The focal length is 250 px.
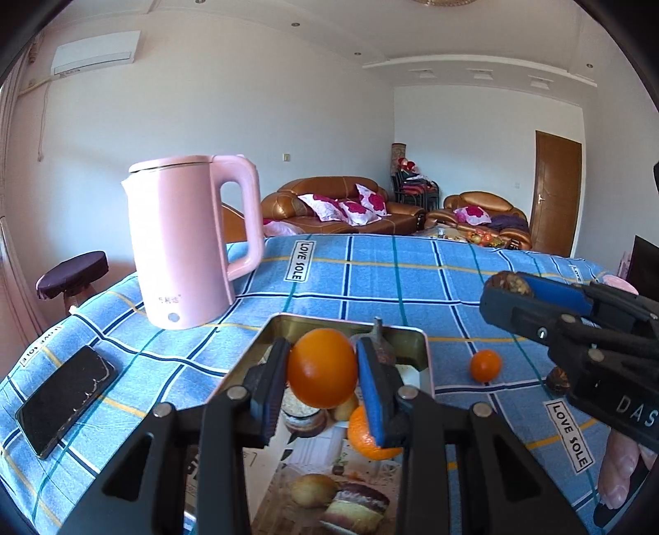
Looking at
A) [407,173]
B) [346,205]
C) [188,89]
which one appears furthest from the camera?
[407,173]

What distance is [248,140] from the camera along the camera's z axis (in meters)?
2.154

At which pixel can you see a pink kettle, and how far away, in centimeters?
(185, 243), 26.4 centimeters

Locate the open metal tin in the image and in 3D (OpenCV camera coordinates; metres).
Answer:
(424, 350), at (0.088, 0.059, 0.200)

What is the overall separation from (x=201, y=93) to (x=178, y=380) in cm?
247.2

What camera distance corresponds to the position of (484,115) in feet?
9.155

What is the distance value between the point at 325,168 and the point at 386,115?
1928 mm

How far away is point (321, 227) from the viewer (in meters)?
2.032

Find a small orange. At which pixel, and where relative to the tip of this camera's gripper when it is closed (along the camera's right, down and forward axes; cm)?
(486, 364), offset (15.7, 4.5, 6.3)

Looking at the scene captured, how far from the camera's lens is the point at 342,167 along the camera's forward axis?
321.2 cm

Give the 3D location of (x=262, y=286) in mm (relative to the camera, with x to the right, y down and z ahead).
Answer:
(-93, 8, 379)

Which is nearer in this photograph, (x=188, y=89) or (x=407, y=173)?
(x=188, y=89)

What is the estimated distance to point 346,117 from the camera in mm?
2999

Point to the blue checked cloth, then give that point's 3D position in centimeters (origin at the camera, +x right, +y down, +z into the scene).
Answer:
(370,279), at (7.3, -0.3, 37.4)

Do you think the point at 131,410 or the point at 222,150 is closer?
the point at 131,410

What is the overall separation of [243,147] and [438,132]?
329.3 cm

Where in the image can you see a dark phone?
[66, 401]

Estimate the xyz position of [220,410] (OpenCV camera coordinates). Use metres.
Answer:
(-0.032, 0.041, 0.067)

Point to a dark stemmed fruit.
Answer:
(381, 350)

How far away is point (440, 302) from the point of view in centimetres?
33.0

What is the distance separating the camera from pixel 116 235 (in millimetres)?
1507

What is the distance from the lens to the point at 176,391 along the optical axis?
0.612 feet

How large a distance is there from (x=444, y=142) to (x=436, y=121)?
418mm
